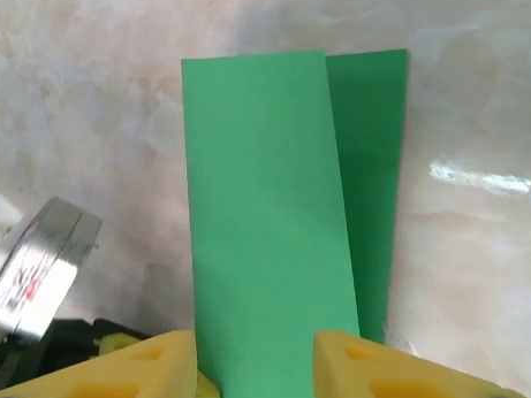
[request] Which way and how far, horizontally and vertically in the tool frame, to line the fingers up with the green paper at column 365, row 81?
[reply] right 43 millimetres, up 31 millimetres
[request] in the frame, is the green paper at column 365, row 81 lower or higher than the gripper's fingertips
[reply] higher
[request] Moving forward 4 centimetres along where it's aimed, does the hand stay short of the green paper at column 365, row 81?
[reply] yep
